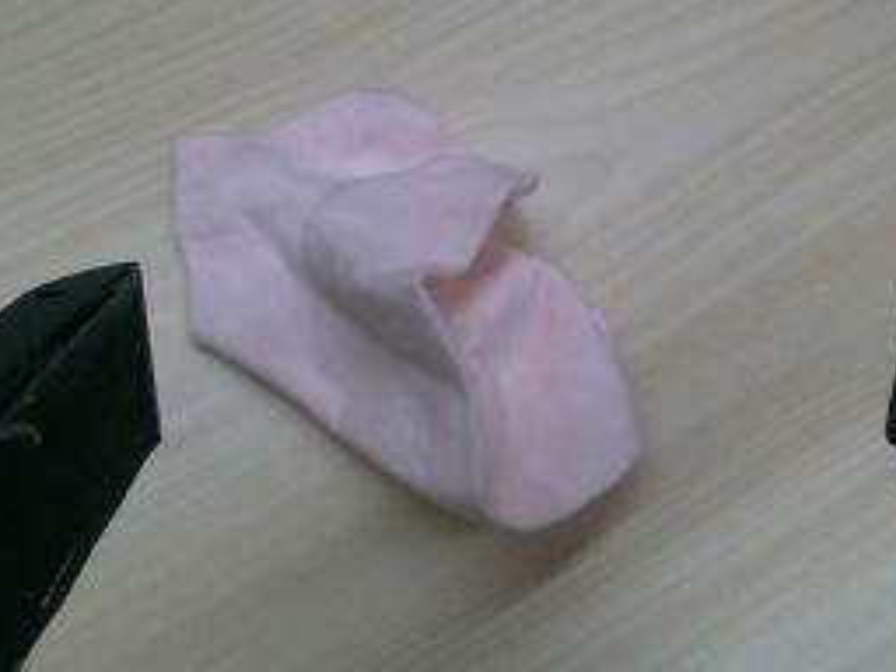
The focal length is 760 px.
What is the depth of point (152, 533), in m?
0.173
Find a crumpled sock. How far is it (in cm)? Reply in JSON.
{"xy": [411, 302], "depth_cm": 15.6}
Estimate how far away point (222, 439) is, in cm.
18.2
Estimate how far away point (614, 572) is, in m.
0.169
